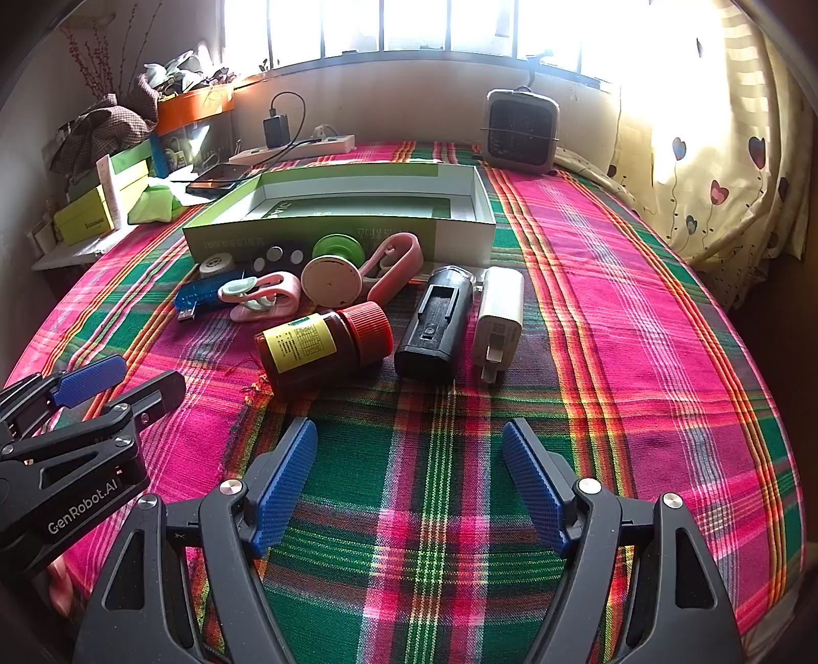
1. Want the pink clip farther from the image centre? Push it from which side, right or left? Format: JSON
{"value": "right"}
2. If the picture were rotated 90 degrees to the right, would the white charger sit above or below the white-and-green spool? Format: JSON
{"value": "below"}
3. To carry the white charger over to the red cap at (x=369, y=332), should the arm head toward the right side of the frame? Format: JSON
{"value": "no"}
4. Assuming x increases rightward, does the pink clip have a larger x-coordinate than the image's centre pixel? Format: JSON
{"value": "no"}
